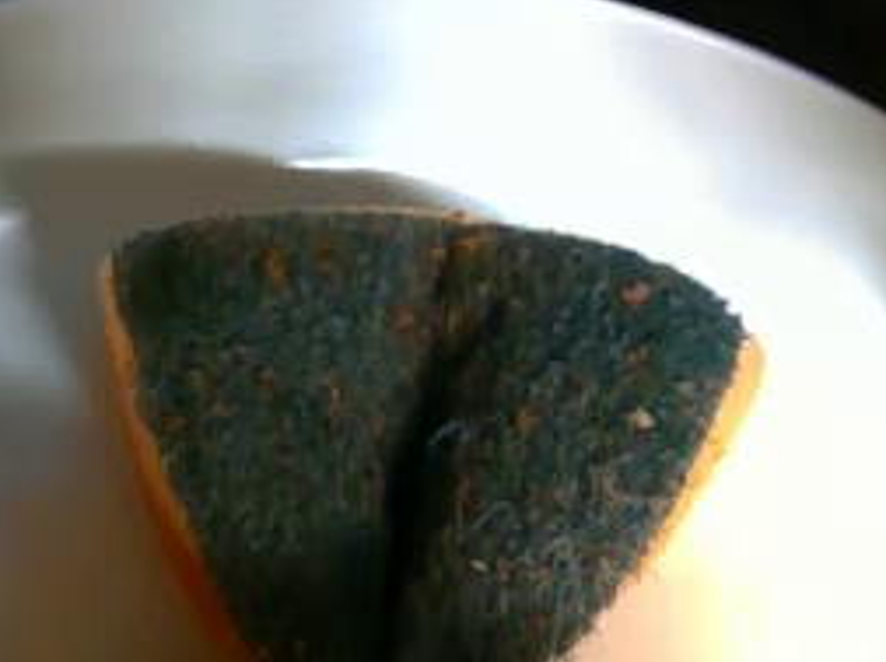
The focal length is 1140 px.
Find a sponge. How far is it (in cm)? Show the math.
Position in the image: (435, 390)
Edge pixels: (155, 507), (750, 395)
Apparent size = sqrt((750 - 155)^2 + (507 - 395)^2) = 605 px
Actual size: about 4.6 cm
Depth = focal length * actual size / apparent size = 1140 * 4.6 / 605 = 8.7 cm
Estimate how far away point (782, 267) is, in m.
0.12
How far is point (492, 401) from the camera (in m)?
0.08
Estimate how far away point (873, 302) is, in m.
0.12
